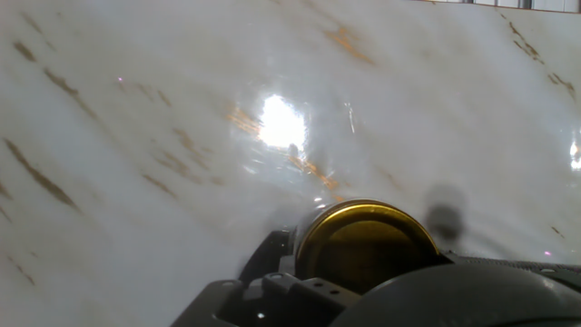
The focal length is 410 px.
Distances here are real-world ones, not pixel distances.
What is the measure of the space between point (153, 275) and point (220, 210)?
0.067 m

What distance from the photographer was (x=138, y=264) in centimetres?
29.9

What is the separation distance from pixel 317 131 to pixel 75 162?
0.583 ft

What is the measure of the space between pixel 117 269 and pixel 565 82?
360mm

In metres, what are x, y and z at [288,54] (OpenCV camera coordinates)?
(-0.006, -0.083, 0.306)

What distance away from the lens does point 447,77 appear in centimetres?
30.8

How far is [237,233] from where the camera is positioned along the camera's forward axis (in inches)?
11.87

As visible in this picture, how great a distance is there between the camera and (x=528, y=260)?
30.7 cm

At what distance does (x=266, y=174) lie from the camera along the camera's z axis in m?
0.303

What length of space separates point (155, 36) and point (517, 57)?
271 mm

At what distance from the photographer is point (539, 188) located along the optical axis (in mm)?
308

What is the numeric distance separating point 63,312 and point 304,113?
8.92 inches

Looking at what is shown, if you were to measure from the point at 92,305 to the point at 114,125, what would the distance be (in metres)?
0.131

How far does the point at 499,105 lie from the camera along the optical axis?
308 mm

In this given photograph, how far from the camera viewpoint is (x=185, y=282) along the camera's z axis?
0.300m

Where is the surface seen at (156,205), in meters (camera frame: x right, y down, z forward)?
(-0.102, 0.030, 0.301)

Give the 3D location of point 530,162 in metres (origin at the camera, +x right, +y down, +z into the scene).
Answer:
(0.175, -0.002, 0.308)

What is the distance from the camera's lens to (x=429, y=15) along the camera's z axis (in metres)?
0.309
